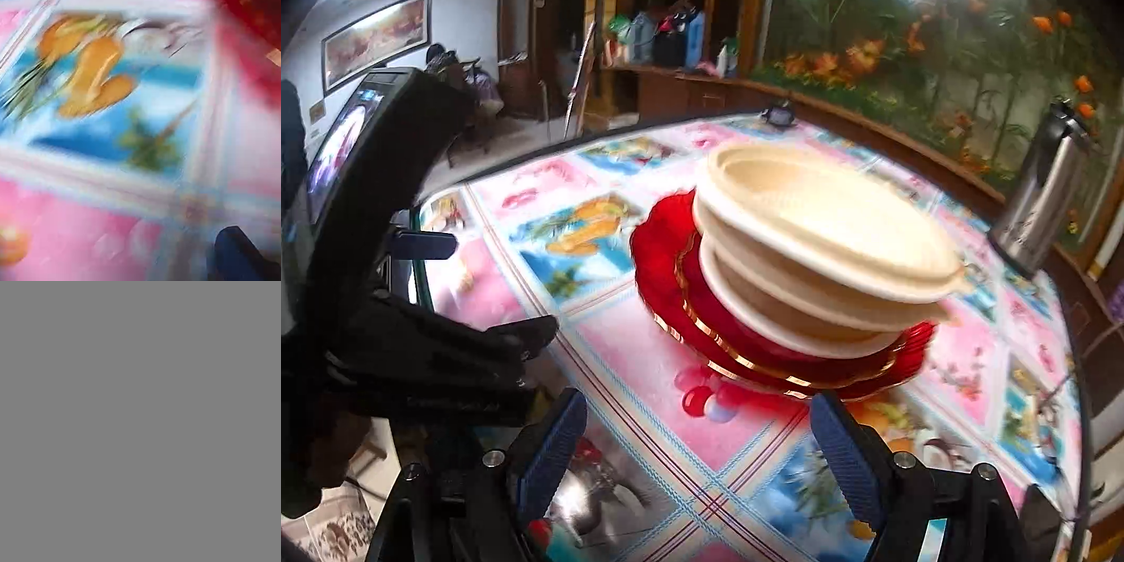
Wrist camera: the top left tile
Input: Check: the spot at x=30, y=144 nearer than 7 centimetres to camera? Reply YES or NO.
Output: NO.
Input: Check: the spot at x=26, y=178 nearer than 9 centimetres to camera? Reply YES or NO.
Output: NO.
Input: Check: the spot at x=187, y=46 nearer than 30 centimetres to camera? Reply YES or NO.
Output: YES.
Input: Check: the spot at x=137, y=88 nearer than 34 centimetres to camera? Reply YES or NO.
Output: YES.
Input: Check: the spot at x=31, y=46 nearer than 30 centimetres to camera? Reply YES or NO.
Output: YES.
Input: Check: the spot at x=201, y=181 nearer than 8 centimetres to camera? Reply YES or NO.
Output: NO.
